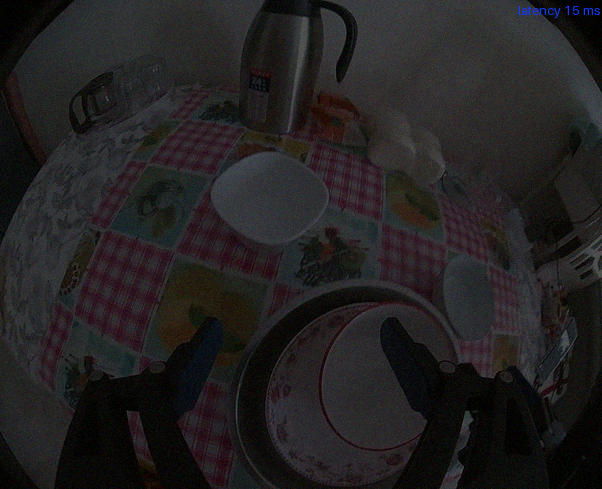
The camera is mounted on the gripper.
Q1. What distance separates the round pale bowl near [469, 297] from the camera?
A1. 26.1 centimeters

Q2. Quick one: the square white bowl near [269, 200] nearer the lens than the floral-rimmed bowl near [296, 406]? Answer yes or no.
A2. no

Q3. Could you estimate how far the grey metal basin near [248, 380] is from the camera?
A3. 16.0 centimeters

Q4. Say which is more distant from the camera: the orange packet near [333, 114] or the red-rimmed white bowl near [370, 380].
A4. the orange packet

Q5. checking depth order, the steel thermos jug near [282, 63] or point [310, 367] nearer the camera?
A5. point [310, 367]

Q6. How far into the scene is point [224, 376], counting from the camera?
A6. 20.4 centimeters

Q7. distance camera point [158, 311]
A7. 21.5 centimeters

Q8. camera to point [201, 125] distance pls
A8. 33.8 centimeters

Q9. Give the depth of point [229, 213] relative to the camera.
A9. 24.8 centimeters

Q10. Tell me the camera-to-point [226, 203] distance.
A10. 23.6 centimeters

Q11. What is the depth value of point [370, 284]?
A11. 20.5 centimeters

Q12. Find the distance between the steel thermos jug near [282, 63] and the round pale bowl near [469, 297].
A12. 42.3 centimeters

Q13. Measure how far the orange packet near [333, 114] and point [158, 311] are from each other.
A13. 39.1 centimeters

